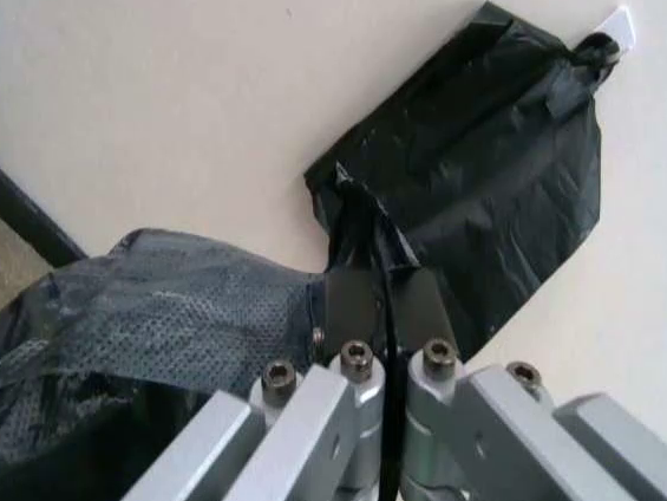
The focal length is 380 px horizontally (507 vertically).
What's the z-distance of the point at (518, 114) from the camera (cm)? around 50.4 cm
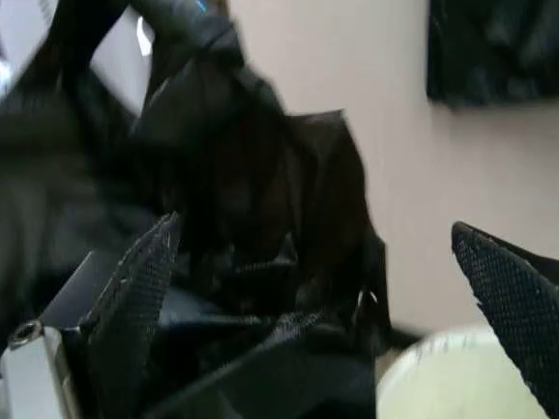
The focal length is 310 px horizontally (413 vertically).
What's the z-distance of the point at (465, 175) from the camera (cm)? around 51.9 cm
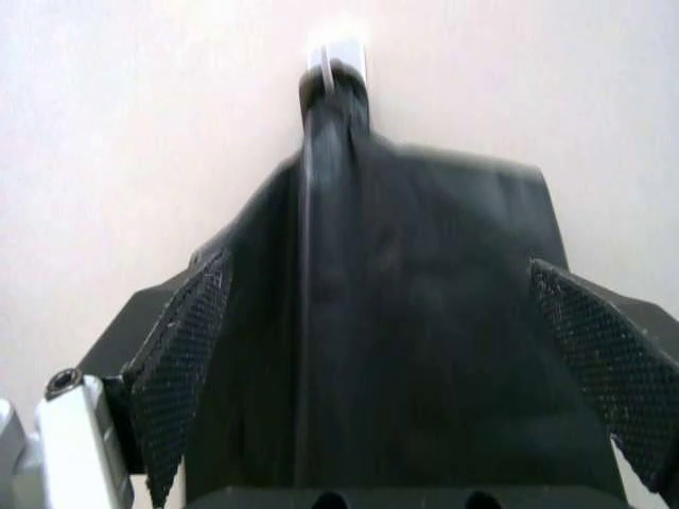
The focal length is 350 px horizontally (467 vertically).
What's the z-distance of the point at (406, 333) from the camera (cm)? around 20.7 cm
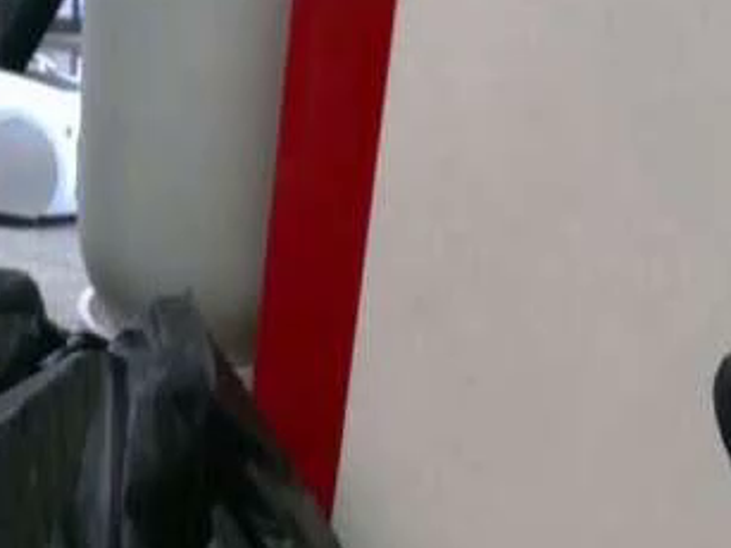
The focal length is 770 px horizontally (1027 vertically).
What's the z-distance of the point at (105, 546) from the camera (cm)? around 52.6 cm
